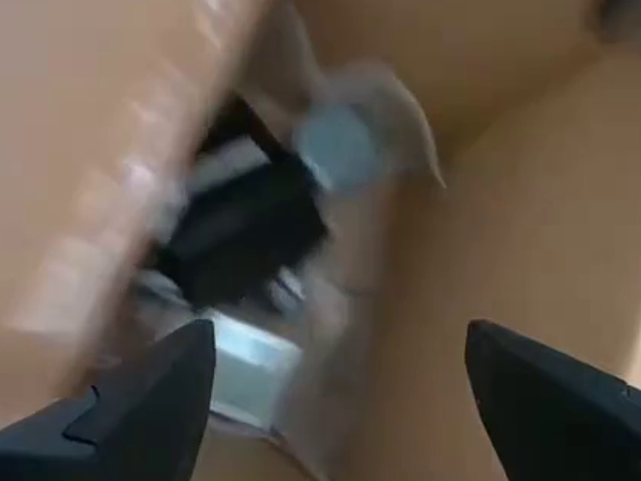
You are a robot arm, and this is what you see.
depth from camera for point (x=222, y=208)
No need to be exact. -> 0.34 m.
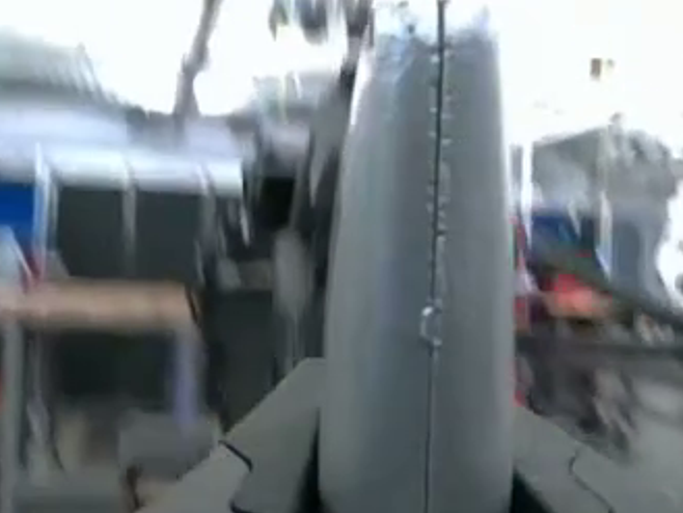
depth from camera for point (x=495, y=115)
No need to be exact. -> 0.08 m.
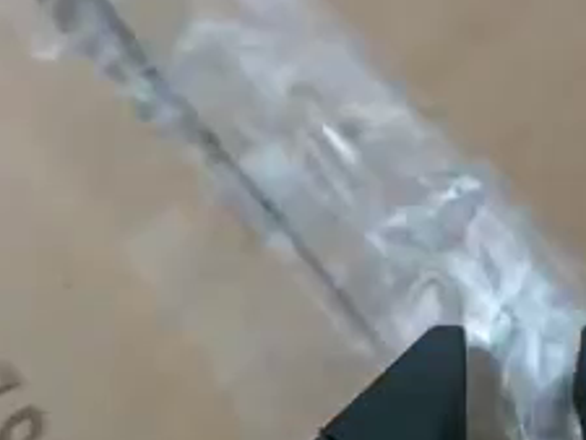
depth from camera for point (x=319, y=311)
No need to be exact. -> 0.13 m.
